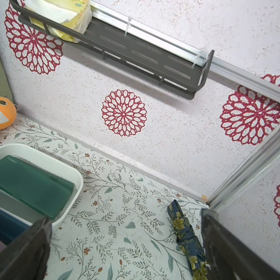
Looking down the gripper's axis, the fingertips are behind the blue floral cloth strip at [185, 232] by 21.8cm.
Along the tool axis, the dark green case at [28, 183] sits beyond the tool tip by 23.3cm.
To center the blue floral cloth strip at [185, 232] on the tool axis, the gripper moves 16.2cm to the right and 33.0cm down.
